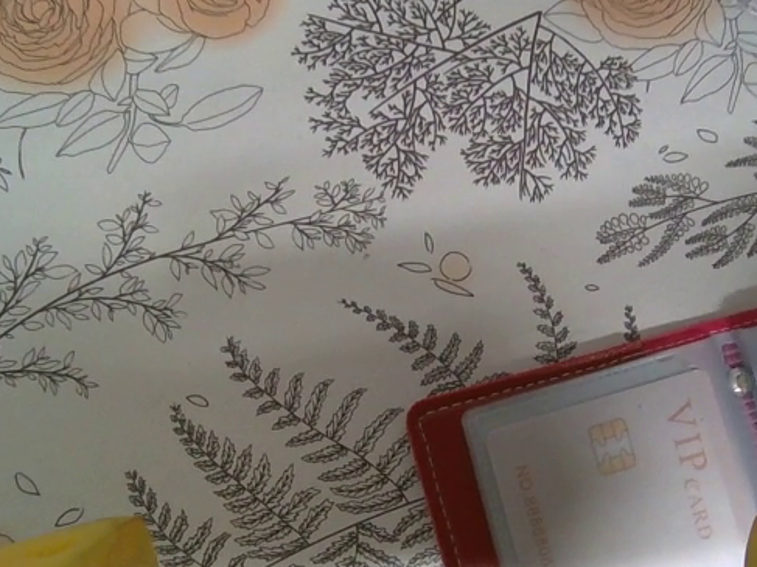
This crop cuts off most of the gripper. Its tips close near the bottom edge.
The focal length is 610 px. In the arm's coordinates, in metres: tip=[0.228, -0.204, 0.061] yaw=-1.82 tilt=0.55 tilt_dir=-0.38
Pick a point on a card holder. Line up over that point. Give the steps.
Card holder: pixel (476, 553)
Spot straight below the gripper: (436, 488)
Gap right in the picture ≈ 0.009 m
Gap up in the picture ≈ -0.015 m
Picture right, in the arm's axes = (cos(yaw), sin(yaw)) = (cos(-1.82), sin(-1.82)) = (-0.247, -0.969)
Picture up, in the arm's axes = (-sin(yaw), cos(yaw)) = (0.969, -0.247)
Move = gap right × picture right + gap up × picture up = 0.009 × (-0.247, -0.969) + (-0.015) × (0.969, -0.247) = (-0.017, -0.005) m
Goal = tip + move = (0.228, -0.204) + (-0.017, -0.005) = (0.211, -0.209) m
Distance to move = √((-0.017)² + (-0.005)²) = 0.018 m
Lined up already (within 0.02 m)? 0.018 < 0.02, so yes
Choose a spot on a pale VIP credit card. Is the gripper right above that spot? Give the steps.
Pale VIP credit card: pixel (639, 490)
Spot straight below the gripper: (436, 488)
Gap right in the picture ≈ 0.047 m
Gap up in the picture ≈ -0.001 m
Picture right, in the arm's axes = (cos(yaw), sin(yaw)) = (cos(-1.82), sin(-1.82)) = (-0.247, -0.969)
Picture up, in the arm's axes = (-sin(yaw), cos(yaw)) = (0.969, -0.247)
Move = gap right × picture right + gap up × picture up = 0.047 × (-0.247, -0.969) + (-0.001) × (0.969, -0.247) = (-0.013, -0.045) m
Goal = tip + move = (0.228, -0.204) + (-0.013, -0.045) = (0.215, -0.249) m
Distance to move = √((-0.013)² + (-0.045)²) = 0.047 m
Lined up (within 0.02 m)? 0.047 ≥ 0.02, so no
